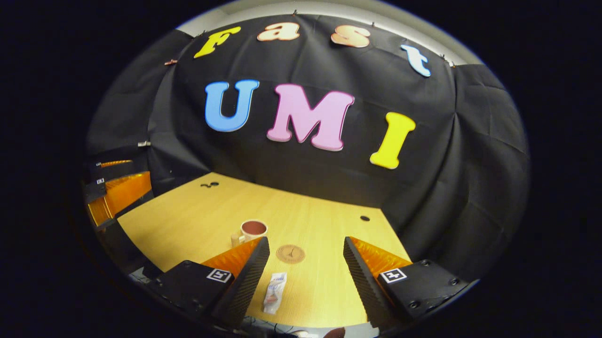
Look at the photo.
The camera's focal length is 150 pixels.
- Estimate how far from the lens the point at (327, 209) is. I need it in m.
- Approximately 0.756m.
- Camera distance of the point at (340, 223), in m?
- It's roughly 0.634m from the lens.
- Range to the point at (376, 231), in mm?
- Roughly 585mm from the viewpoint.
